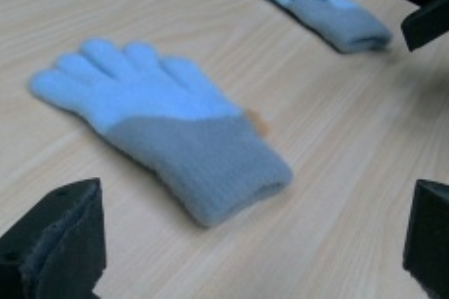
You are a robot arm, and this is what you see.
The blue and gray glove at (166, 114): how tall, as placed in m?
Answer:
0.019m
